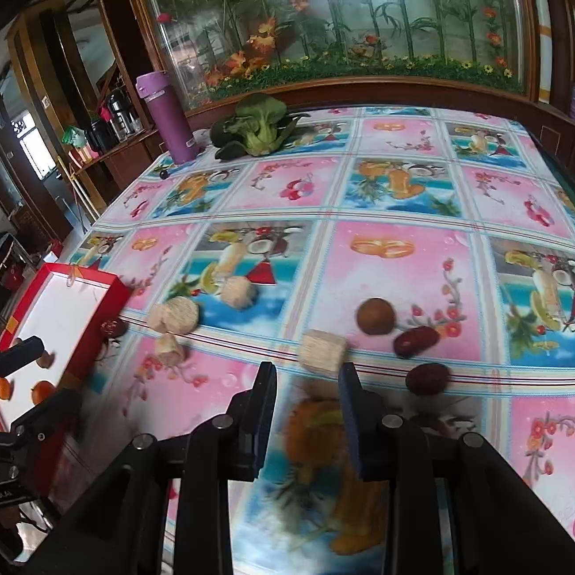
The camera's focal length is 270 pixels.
Seen from the camera, the flowery tablecloth at pixel column 399, row 212 lies at a depth of 0.24 m.
From the viewpoint of this photo, the brown round fruit at pixel column 375, row 316 is 0.16 m away.
From the viewpoint of this photo, the pale cube at pixel column 322, row 353 is 0.15 m away.
